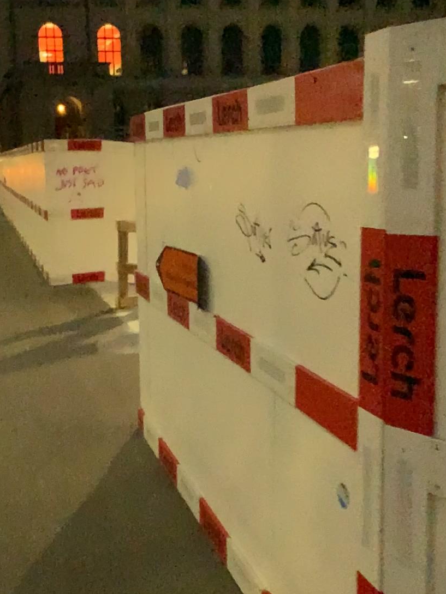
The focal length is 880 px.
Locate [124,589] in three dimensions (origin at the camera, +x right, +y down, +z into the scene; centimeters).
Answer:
(-42, 126, 371)

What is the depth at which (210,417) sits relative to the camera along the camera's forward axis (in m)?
4.12

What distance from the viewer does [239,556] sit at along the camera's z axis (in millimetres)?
3749

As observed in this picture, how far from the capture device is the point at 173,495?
4.71 metres

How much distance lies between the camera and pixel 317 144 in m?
2.73

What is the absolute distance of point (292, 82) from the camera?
2.75 meters

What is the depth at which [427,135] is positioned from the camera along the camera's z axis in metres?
2.15

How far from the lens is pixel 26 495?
4.73 m

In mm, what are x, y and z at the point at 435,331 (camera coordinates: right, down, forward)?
(528, 88, 2207)

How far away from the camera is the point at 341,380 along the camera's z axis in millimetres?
2661

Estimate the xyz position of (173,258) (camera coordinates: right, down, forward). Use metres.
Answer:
(-0.26, -0.20, 4.63)

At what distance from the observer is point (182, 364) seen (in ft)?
15.0

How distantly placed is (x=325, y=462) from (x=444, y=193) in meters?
1.03

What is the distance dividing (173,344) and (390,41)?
2.76m

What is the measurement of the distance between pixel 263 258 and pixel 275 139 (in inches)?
17.5

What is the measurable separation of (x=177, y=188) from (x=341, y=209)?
1.98 meters
